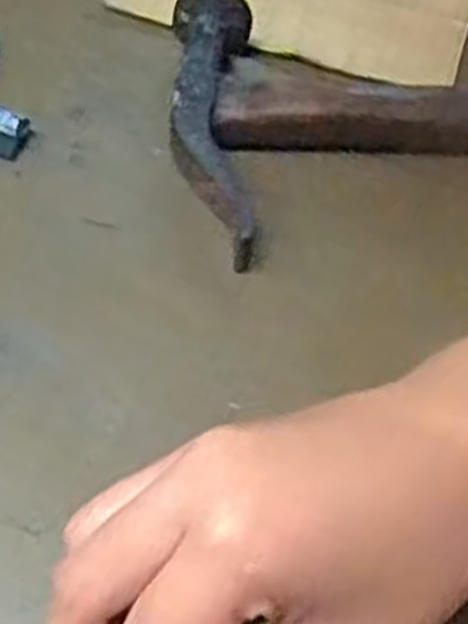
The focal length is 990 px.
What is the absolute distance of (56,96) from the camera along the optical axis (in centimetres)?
40.6

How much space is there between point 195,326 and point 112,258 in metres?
0.04

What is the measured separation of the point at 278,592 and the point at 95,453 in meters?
0.11

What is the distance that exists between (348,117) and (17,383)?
0.534 ft

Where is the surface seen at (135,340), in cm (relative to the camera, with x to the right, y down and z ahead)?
(-3.5, 1.0, 34.6)

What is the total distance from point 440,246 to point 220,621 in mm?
202

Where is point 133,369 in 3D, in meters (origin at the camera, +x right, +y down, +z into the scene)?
(-0.034, 0.020, 0.338)

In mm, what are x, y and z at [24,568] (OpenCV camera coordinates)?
(-62, 76, 290)

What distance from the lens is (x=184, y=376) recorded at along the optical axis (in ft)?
1.12

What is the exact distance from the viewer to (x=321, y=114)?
0.38m

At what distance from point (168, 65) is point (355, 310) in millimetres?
136

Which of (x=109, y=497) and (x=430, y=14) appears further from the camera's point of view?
(x=430, y=14)

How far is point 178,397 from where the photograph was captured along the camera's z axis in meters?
0.34

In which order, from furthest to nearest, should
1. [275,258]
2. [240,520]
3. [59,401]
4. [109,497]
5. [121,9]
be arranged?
[121,9], [275,258], [59,401], [109,497], [240,520]

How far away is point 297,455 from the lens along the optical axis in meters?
0.23

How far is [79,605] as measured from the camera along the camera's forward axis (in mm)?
237

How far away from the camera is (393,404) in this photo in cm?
25.2

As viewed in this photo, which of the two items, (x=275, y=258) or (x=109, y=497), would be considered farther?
(x=275, y=258)

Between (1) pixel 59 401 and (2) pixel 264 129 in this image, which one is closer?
(1) pixel 59 401

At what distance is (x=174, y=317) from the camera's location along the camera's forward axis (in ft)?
1.16

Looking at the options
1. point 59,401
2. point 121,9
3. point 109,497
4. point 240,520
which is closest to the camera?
point 240,520

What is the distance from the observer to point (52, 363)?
1.098ft

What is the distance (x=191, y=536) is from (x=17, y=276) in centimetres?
15.8
